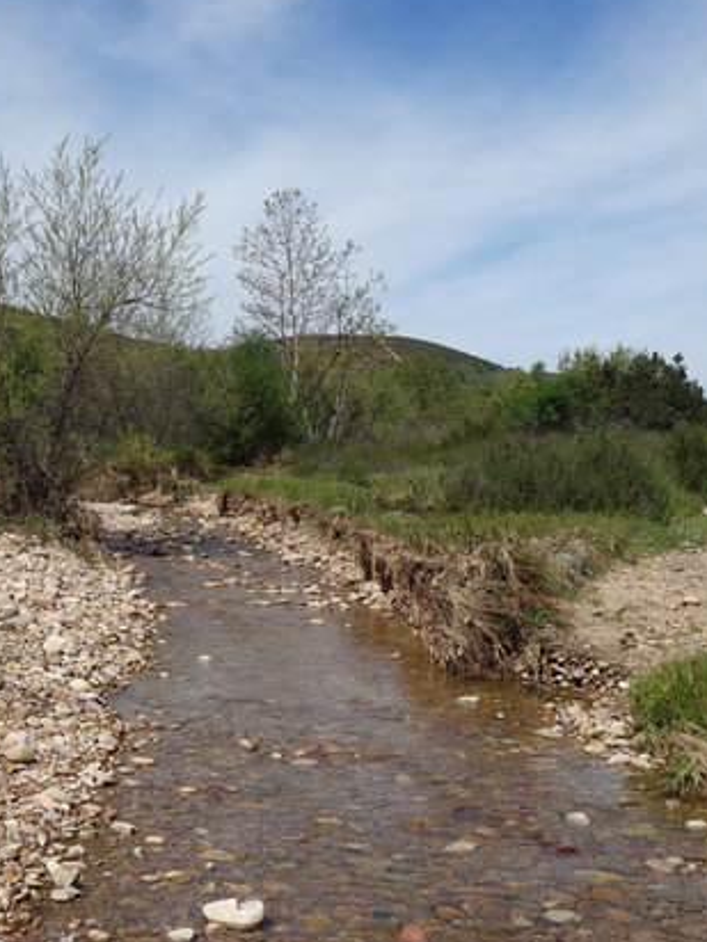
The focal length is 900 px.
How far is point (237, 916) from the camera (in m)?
4.16
